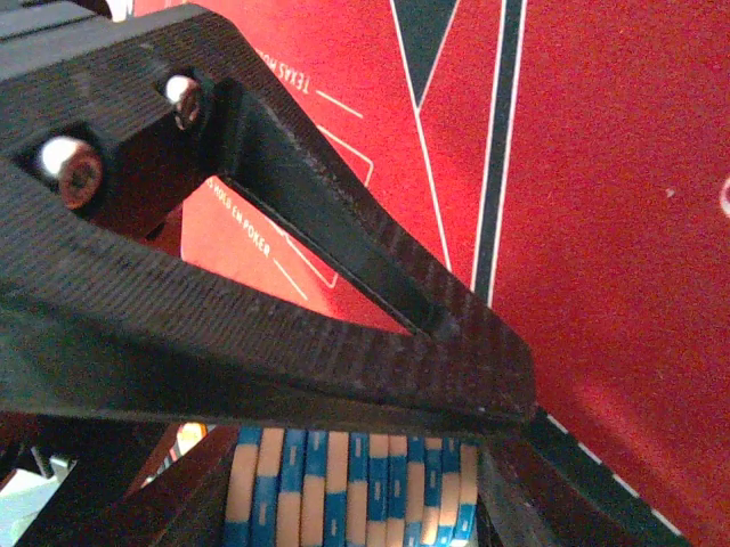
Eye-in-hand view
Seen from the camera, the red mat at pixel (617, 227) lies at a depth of 8.1 cm.
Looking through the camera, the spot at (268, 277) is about 18.8 cm away.
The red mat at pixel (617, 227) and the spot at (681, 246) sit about 1.1 cm from each other.
